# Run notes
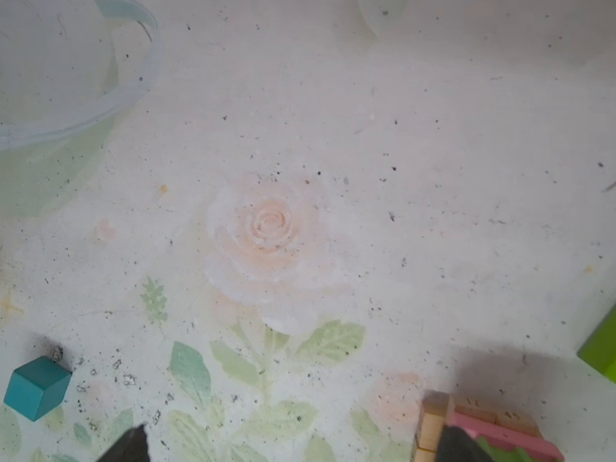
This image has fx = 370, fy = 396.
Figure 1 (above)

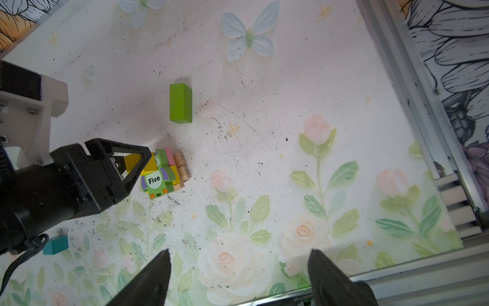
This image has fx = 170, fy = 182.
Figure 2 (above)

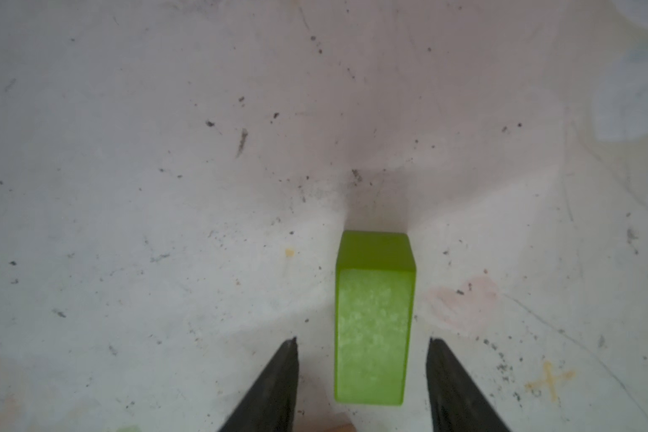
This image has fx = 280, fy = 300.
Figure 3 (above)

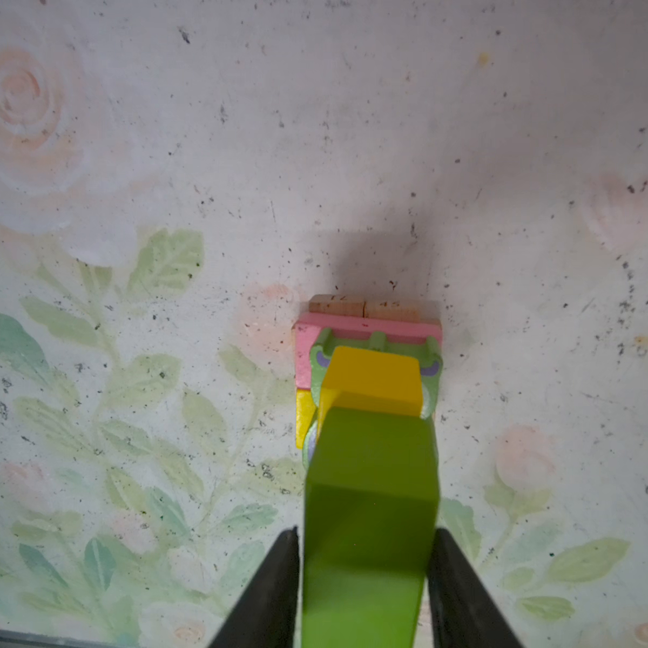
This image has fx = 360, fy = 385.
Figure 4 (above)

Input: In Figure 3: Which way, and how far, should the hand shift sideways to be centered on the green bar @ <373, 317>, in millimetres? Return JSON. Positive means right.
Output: {"right_mm": 5}
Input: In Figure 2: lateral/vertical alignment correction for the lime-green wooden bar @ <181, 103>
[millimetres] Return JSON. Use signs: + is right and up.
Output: {"right_mm": -100, "up_mm": 37}
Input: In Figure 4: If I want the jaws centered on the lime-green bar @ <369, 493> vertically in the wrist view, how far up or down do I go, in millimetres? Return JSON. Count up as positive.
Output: {"up_mm": 26}
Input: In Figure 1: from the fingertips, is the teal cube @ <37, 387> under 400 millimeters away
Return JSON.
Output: {"result": true}
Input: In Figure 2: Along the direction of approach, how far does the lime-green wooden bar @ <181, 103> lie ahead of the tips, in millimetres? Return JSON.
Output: {"result_mm": 253}
